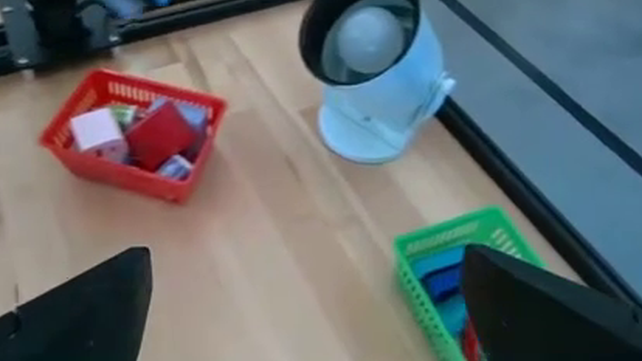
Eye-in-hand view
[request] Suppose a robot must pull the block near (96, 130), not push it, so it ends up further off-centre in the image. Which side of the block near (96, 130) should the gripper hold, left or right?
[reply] left
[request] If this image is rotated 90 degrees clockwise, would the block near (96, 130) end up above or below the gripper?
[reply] above
